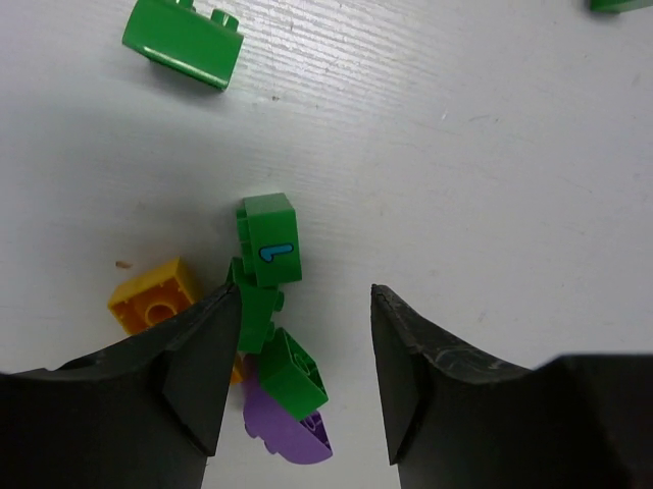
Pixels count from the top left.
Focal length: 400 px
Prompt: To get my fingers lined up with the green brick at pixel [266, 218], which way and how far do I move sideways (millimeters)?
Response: About 15 millimeters left.

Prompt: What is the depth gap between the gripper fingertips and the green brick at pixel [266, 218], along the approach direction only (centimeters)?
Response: Around 2.8 centimeters forward.

